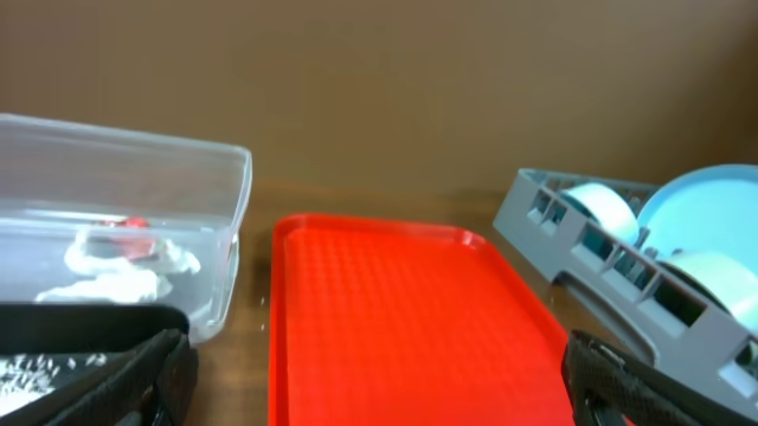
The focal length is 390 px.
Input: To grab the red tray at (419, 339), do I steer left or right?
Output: right
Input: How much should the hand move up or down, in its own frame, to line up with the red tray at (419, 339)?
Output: down 195 mm
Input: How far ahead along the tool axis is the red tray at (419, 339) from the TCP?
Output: about 205 mm
